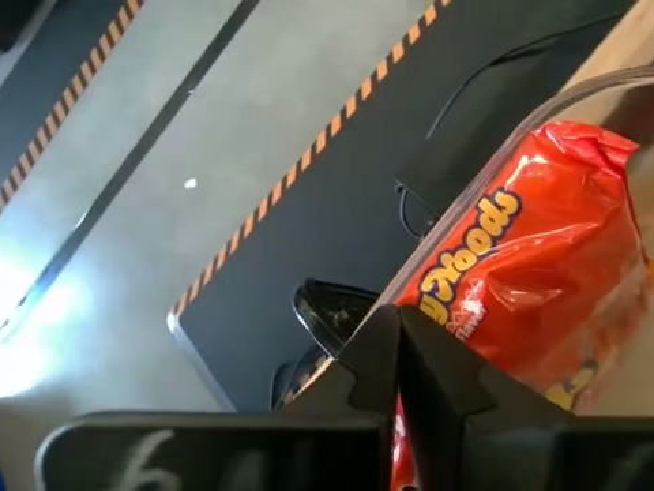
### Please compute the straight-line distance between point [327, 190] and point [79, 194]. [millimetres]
approx. 1074 mm

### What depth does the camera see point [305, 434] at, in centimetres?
approx. 3.5 cm

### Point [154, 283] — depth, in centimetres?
approx. 146.2 cm

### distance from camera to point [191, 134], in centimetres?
approx. 148.7 cm

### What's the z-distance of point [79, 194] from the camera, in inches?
approx. 67.2 in

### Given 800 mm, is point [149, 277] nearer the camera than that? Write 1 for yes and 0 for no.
0

